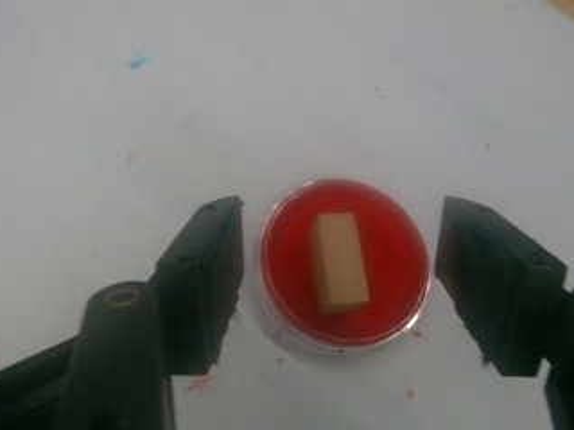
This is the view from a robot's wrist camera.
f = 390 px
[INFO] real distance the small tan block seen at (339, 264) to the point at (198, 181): 86 millimeters
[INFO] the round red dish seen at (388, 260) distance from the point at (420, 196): 55 millimeters
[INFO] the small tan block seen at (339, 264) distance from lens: 146 millimeters
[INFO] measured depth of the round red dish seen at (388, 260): 173 millimeters
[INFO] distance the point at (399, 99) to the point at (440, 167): 50 millimeters
